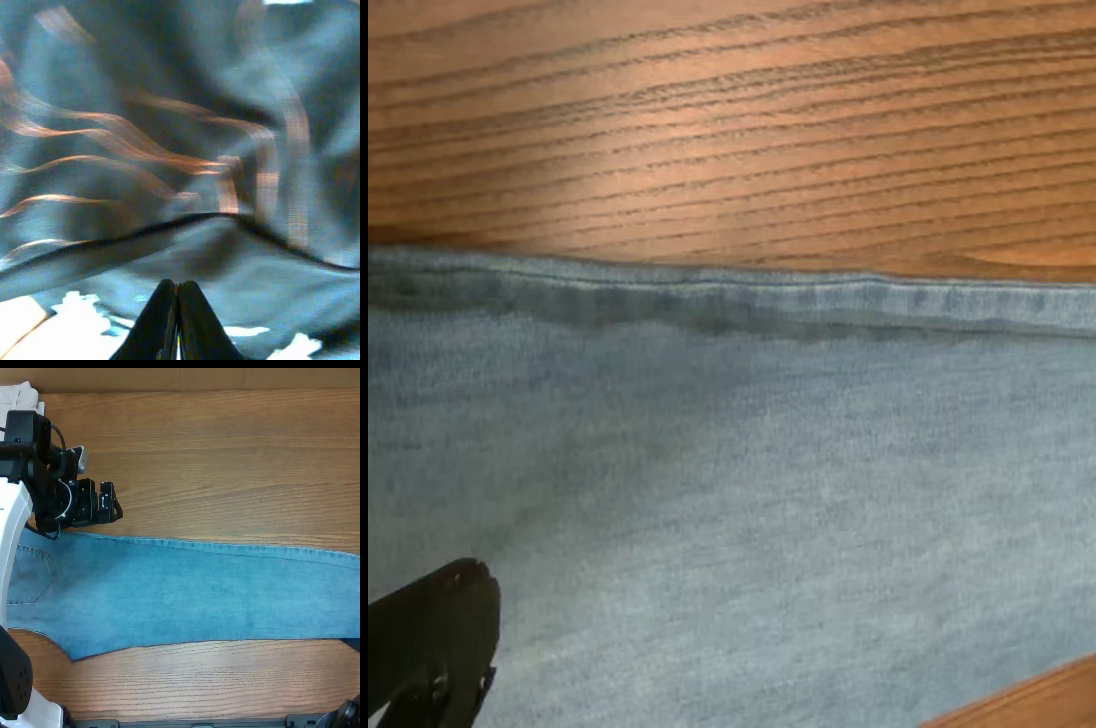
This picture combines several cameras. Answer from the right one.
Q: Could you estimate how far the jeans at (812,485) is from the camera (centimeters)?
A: It's about 27.7 cm away.
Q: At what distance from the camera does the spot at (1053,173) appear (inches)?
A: Looks like 10.6 in.
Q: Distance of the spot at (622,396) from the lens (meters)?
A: Close to 0.248 m.
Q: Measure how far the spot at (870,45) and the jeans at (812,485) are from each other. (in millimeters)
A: Straight line: 174 mm.
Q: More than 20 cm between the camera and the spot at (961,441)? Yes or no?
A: yes
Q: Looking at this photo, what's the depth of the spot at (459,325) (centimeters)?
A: Its depth is about 22.8 cm.
